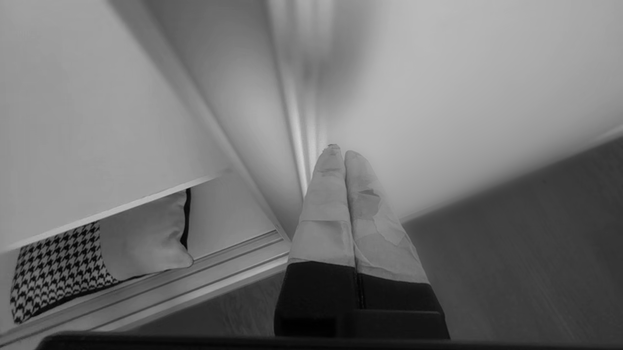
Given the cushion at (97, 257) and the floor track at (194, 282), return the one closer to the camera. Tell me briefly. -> The nearer one is the cushion.
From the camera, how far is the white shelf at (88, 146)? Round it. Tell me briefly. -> Roughly 43cm from the viewpoint.
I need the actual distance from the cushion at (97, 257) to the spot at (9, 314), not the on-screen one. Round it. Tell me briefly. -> Estimated: 33cm.
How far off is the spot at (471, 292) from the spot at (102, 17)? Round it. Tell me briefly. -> It comes to 108cm.
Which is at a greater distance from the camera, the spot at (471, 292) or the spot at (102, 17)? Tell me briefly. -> The spot at (471, 292) is more distant.
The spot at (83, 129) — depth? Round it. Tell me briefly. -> The spot at (83, 129) sits about 44cm away.
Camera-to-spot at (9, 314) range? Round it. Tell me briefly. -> Roughly 79cm from the viewpoint.
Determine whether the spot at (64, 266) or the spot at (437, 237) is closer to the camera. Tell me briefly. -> Looks like the spot at (64, 266).
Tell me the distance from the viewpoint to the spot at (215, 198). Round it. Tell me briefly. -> Close to 90cm.
